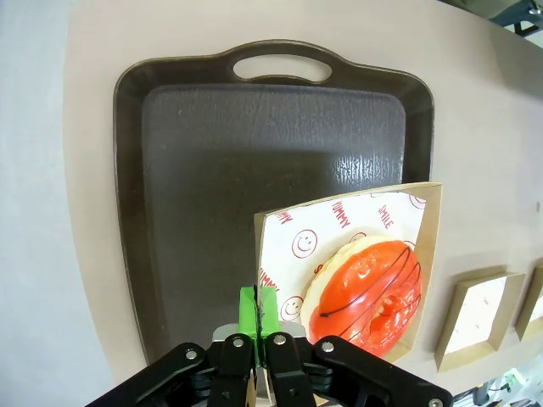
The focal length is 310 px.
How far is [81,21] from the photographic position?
22.4 cm

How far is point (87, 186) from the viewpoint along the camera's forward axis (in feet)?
0.87

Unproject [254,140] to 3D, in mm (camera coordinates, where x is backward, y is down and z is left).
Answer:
(-270, -60, 14)

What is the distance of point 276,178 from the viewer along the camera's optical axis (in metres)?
0.28

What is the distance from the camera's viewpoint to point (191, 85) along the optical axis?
0.25 m

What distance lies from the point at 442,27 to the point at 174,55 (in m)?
0.28

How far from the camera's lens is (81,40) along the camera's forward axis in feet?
0.75

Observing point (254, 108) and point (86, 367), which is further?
point (86, 367)

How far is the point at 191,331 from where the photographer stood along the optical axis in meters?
0.31

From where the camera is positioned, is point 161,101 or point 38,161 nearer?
point 161,101

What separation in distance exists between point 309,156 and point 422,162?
4.41 inches

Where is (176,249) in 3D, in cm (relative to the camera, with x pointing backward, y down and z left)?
(-28.7, 4.1, 9.0)

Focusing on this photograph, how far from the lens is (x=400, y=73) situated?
0.24 m

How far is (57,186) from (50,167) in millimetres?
75

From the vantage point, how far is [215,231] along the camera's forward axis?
28.7cm

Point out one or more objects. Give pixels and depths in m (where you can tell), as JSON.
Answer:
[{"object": "light paper carton", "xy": [339, 225]}, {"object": "red donut", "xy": [366, 292]}, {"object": "tray", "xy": [195, 170], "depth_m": 0.271}]

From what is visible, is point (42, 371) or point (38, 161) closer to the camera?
point (38, 161)

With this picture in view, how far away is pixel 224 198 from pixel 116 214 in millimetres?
110
